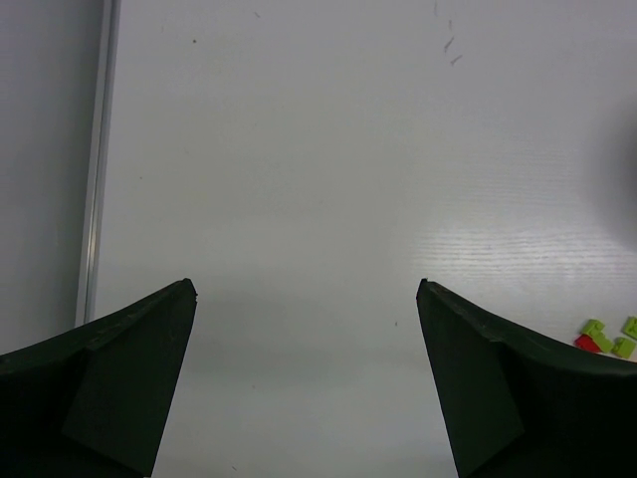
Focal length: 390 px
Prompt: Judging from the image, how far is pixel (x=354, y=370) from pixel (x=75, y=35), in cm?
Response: 50.3 centimetres.

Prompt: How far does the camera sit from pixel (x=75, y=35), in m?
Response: 0.465 metres.

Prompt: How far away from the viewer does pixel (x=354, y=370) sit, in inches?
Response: 14.2 inches.

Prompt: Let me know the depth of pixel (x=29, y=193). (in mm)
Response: 419 millimetres.

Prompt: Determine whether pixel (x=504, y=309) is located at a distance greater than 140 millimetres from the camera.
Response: Yes.

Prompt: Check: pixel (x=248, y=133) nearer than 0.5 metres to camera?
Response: Yes.

